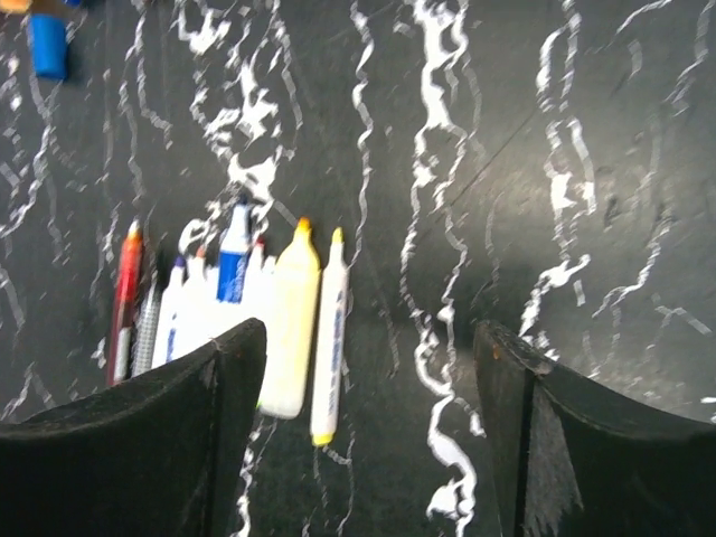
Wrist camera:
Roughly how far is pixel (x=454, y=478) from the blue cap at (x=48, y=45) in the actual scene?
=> 32.9 centimetres
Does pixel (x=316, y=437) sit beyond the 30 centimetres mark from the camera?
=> no
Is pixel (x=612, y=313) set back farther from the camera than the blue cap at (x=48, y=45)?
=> no
